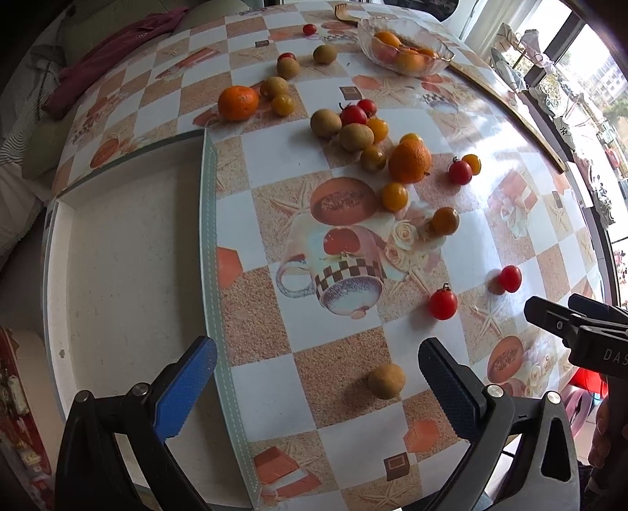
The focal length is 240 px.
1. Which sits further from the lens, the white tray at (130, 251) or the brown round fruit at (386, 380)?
the white tray
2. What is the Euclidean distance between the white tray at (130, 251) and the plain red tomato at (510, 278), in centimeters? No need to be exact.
~33 centimeters
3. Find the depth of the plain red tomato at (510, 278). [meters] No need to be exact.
~0.16 meters
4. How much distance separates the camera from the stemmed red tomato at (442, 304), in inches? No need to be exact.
~6 inches
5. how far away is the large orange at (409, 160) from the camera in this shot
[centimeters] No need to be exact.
~15 centimeters
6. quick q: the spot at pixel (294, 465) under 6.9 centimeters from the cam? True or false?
false
